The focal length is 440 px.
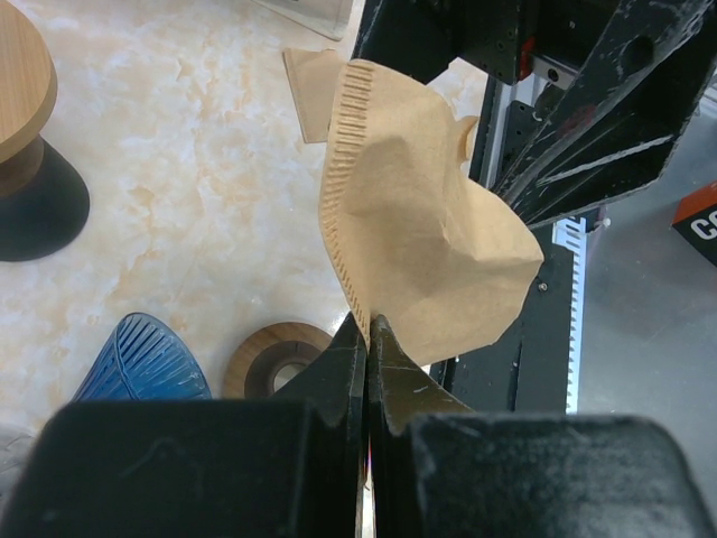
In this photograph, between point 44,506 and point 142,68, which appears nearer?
point 44,506

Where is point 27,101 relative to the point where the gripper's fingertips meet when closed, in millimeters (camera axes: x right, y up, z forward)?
(-167, 102, 64)

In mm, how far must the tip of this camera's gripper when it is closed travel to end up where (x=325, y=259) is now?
243

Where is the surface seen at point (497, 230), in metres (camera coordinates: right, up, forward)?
(0.042, 0.012, 0.138)

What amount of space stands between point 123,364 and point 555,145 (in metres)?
0.258

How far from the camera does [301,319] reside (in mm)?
363

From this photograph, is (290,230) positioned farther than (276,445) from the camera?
Yes

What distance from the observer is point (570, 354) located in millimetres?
423

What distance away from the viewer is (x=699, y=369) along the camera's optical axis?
46.5cm

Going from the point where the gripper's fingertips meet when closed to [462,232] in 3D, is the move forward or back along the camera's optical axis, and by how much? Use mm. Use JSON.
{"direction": "back", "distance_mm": 22}

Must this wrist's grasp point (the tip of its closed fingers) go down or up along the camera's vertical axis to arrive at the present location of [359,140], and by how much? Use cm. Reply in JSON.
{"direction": "up", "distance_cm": 4.8}

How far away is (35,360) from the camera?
29.7 centimetres

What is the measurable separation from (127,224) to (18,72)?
0.146 m

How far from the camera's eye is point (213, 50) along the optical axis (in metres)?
0.430

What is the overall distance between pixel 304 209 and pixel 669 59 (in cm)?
30.7

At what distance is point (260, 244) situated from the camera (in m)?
0.375

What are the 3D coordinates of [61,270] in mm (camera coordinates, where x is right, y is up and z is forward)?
(-225, -1, 321)

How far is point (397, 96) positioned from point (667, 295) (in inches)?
20.32

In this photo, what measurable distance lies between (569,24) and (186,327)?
1.004 ft

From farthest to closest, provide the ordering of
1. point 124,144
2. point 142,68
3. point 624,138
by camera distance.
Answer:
point 142,68
point 124,144
point 624,138

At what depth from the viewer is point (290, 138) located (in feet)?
1.382

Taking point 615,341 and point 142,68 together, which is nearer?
point 142,68

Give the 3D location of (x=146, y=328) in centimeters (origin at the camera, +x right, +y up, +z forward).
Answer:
(-14.7, -4.0, 29.3)

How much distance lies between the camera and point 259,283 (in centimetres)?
36.3

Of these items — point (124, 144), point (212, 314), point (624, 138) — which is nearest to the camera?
point (624, 138)

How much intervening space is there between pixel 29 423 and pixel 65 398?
2.3 cm

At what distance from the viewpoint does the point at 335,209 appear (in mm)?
104
